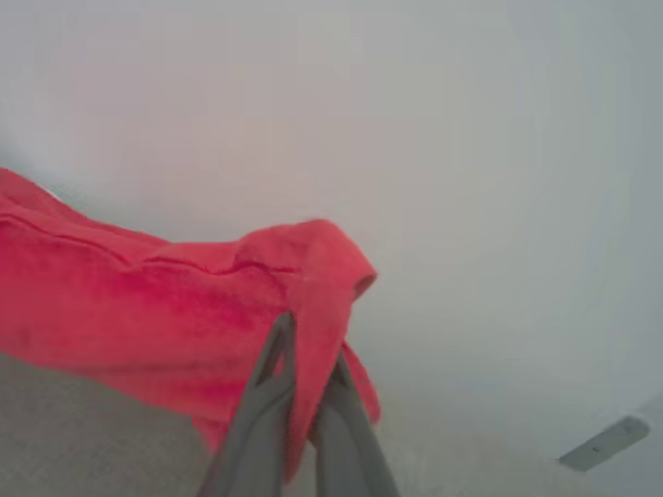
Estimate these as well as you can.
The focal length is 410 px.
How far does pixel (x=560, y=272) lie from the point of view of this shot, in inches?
13.3 inches.
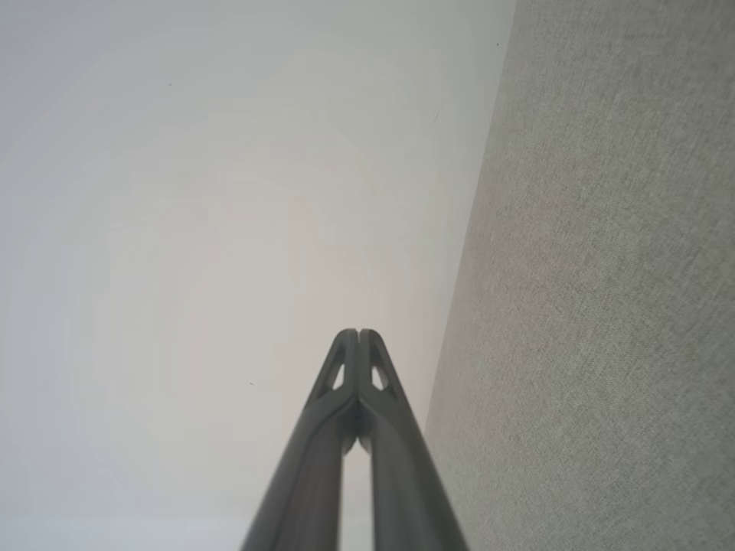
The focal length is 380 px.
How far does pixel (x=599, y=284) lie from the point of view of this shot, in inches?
7.2 inches.
